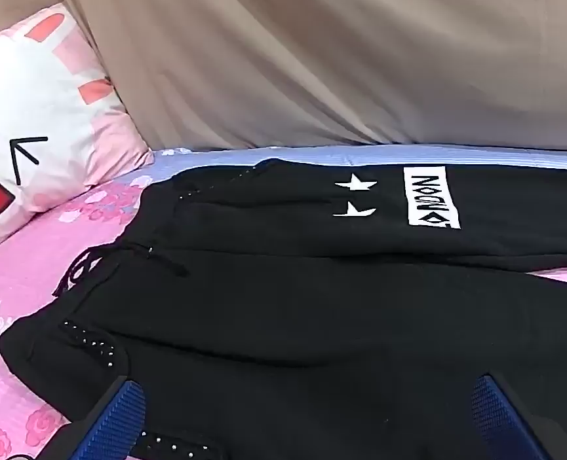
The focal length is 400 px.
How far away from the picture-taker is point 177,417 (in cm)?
21.6

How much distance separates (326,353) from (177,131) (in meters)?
0.518

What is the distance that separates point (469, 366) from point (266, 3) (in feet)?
1.470

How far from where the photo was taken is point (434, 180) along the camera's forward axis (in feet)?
1.423

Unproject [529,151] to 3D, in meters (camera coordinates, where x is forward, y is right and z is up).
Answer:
(0.477, 0.336, 0.116)

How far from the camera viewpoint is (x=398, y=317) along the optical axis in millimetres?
262

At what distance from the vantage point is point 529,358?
8.28 inches

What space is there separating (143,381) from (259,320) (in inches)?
3.58

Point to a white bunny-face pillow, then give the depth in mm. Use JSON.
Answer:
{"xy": [14, 142], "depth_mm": 491}

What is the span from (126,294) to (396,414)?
0.757 feet

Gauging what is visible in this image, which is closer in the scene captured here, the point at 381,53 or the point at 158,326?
the point at 158,326

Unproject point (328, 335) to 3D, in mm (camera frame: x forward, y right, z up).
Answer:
(256, 29, -69)

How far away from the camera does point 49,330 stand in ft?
0.937

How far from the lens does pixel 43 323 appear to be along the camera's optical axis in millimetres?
293

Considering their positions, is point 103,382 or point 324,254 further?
point 324,254

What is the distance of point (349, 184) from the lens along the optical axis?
436 mm

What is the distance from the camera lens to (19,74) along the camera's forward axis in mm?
488

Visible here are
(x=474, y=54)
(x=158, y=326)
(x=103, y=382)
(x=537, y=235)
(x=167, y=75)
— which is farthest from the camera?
(x=167, y=75)
